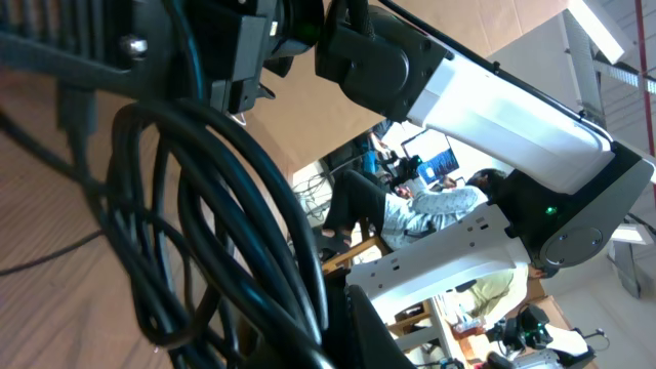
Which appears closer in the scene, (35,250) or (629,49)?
(35,250)

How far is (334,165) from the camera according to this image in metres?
3.696

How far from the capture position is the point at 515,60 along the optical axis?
3.284 m

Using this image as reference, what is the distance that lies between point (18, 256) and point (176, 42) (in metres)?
0.265

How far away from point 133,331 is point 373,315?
13.36 inches

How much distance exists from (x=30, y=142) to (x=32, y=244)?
0.108 meters

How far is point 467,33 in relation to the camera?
2.502ft

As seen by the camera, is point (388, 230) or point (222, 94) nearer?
point (222, 94)

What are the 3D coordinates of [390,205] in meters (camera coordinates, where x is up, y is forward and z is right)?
(-0.127, 2.025, 0.359)

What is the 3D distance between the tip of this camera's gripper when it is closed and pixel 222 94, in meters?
0.095

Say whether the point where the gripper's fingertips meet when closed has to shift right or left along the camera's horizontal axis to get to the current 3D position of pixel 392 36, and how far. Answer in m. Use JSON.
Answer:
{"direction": "right", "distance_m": 0.039}

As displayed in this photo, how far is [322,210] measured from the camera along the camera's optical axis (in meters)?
2.883

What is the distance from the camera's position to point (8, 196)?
28.5 cm

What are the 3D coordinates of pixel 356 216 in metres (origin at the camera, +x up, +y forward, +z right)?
(-0.205, 2.126, 0.162)

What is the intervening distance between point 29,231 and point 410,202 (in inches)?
74.21

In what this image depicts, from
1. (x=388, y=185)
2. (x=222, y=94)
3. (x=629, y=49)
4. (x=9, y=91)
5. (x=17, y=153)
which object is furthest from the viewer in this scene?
(x=629, y=49)

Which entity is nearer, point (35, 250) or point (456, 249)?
point (35, 250)

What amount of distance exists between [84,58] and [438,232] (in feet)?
1.186

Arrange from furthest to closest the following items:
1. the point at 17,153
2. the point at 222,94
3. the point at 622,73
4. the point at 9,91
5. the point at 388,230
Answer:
the point at 622,73, the point at 388,230, the point at 9,91, the point at 17,153, the point at 222,94

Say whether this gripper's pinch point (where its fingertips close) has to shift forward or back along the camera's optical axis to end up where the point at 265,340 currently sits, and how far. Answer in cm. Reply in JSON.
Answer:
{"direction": "back", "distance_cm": 3.2}

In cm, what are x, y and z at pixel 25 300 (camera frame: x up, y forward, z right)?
(-9.2, 26.0, -24.1)

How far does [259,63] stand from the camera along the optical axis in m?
0.147

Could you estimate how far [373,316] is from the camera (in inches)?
2.92

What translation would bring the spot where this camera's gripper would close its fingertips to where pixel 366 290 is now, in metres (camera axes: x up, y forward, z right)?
(-0.090, 0.294, 0.043)

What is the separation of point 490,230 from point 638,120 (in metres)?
3.763

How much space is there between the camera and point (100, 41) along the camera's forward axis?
11.6 cm

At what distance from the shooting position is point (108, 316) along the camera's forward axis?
30.8 centimetres
